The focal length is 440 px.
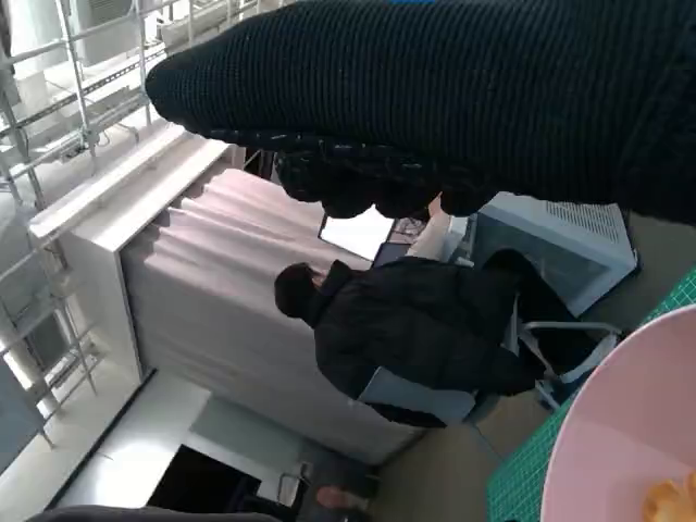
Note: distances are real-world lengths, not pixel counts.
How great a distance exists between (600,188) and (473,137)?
2.0 cm

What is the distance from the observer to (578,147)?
0.204 ft

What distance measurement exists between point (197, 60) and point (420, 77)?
0.04 metres

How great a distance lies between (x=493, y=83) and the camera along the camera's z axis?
0.210 ft

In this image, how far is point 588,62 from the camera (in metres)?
0.06

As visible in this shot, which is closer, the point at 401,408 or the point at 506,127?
the point at 506,127

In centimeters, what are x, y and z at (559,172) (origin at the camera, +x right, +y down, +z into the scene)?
(3.2, -1.3, 6.5)

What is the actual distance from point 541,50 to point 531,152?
1.4cm

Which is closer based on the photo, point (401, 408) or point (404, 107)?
point (404, 107)

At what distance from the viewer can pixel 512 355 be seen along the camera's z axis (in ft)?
3.69

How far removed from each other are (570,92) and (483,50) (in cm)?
1.4

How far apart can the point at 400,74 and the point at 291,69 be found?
0.02m

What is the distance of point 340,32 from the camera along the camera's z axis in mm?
71

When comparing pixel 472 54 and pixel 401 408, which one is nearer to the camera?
pixel 472 54

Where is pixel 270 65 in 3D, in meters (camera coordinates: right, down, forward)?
(-0.013, -0.034, 0.076)

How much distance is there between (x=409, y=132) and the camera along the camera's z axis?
71mm

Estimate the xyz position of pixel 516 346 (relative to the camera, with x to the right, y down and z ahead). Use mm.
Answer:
(475, 244, 1224)

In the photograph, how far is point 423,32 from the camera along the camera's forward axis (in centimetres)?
6.7

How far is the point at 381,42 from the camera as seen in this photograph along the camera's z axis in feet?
0.23

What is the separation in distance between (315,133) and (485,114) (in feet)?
0.10

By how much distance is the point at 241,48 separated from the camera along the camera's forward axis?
78 mm
